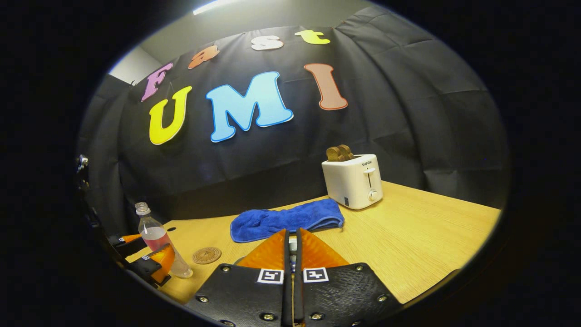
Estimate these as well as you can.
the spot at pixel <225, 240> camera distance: 34.7 centimeters
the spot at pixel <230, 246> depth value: 31.1 centimeters
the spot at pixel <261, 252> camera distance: 9.1 centimeters
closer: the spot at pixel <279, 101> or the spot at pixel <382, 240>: The spot at pixel <382, 240>
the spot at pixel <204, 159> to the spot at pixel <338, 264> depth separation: 49.5 centimeters
